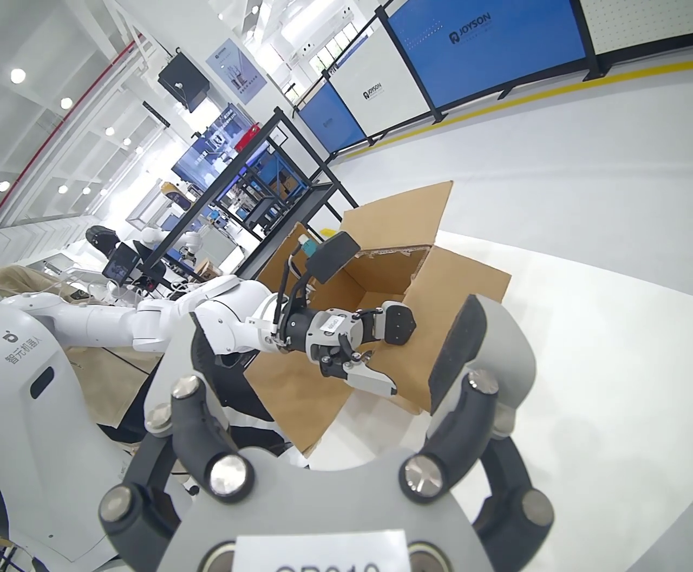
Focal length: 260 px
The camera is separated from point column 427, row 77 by 2.33 meters.
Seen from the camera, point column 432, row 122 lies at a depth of 2.80 meters.
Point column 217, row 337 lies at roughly 0.35 meters from the camera.
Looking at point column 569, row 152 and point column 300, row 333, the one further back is point column 569, row 152.
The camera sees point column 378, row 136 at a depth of 3.63 meters.
